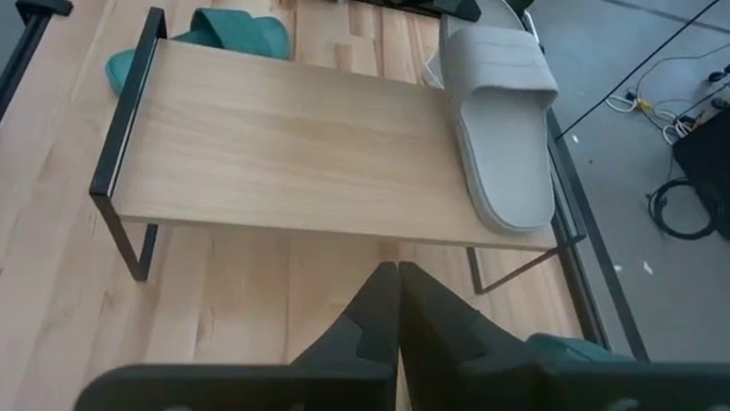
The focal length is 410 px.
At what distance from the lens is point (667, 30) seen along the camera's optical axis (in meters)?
3.087

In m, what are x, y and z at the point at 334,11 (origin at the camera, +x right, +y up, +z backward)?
(-0.054, 0.349, -0.730)

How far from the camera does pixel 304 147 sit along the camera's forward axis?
14.90 inches

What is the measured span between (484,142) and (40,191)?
473 mm

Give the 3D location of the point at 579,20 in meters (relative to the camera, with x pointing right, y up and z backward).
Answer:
(1.509, 1.297, -2.830)

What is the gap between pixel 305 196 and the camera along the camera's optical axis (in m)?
0.355

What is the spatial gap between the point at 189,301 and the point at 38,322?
0.131 meters

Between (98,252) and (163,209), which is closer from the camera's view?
(163,209)

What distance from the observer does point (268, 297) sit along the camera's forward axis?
0.444 m

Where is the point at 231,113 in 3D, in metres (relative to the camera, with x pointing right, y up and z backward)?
(-0.123, 0.084, -0.373)

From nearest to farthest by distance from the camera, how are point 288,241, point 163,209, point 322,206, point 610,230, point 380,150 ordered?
point 163,209 < point 322,206 < point 380,150 < point 288,241 < point 610,230

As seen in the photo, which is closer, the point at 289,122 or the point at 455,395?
the point at 455,395

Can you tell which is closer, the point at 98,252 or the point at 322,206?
the point at 322,206

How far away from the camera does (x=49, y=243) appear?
41.0 centimetres

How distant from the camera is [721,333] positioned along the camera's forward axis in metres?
1.737

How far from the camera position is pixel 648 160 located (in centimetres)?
218.4

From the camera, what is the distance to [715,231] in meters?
2.026

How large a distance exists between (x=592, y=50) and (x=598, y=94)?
1.490ft

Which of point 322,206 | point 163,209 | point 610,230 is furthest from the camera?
point 610,230

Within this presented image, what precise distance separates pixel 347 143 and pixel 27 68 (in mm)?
436

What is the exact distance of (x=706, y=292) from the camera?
1826 millimetres

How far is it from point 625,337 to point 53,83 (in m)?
1.914

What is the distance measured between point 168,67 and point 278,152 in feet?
0.441
